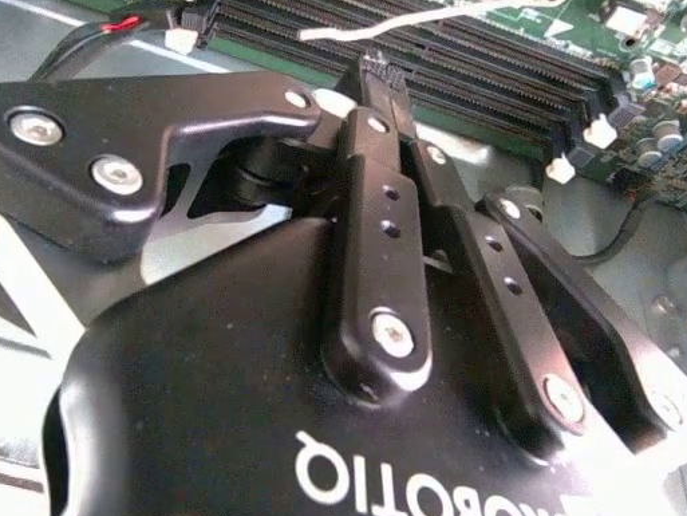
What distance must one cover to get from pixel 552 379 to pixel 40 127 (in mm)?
84

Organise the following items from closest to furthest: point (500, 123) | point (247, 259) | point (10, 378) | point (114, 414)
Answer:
point (114, 414) → point (247, 259) → point (10, 378) → point (500, 123)

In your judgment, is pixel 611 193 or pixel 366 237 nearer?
pixel 366 237

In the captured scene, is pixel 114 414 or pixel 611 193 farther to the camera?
pixel 611 193

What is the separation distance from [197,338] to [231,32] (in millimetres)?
127

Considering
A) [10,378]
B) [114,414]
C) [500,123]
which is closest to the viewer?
[114,414]

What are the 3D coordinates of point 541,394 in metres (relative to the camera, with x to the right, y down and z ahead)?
(0.027, 0.019, 0.076)

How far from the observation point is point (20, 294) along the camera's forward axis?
77mm

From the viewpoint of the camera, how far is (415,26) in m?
0.15

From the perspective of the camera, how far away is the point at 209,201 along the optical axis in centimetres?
11.7

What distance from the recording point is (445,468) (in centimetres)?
6.8

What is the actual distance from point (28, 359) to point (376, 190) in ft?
0.31

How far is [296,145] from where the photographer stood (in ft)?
0.37

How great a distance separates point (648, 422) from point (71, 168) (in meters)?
0.10

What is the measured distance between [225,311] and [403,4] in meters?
0.12

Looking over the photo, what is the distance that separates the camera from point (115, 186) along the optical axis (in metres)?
0.07

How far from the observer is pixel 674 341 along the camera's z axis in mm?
190

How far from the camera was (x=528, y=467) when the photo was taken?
7.4 centimetres

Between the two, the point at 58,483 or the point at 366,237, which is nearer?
the point at 58,483

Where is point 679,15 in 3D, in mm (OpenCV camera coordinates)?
(95, -69, 151)

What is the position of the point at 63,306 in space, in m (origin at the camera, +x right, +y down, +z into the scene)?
(-0.038, 0.007, 0.070)

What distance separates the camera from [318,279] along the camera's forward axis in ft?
0.27
